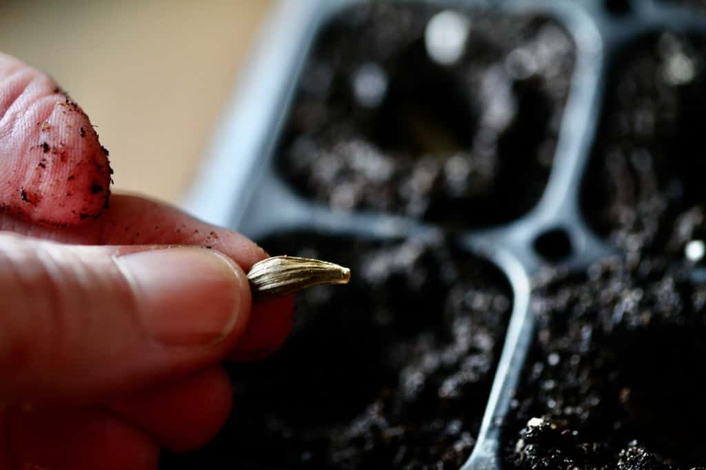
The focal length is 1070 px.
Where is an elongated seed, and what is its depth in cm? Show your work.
Location: (292, 275)
Opposite edges: (248, 280), (349, 270)
Span in the image = √((349 − 248)² + (280 − 270)²) = 101 px
Physical span ≈ 1.3 cm
Distance = focal length × physical span / span in the image = 1070 × 1.3 / 101 = 13.8 cm
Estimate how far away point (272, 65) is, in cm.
20.1
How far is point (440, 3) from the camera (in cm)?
20.3
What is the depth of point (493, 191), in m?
0.174
